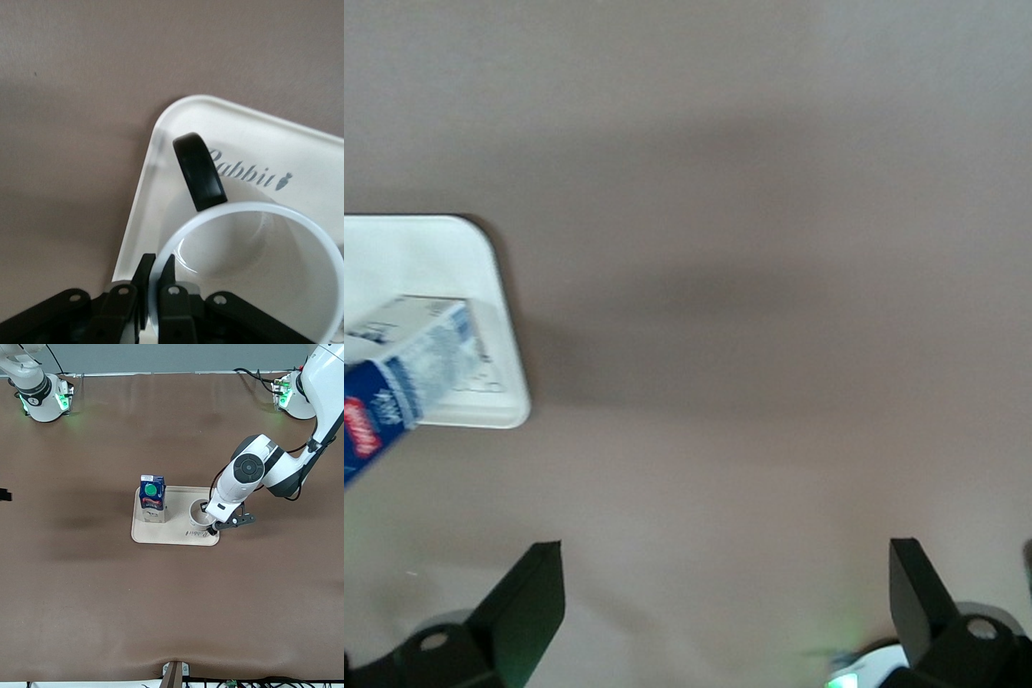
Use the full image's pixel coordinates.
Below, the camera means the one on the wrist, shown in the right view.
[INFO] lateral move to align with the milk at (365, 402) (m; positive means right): -0.282
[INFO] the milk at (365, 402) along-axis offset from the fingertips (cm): 24.6
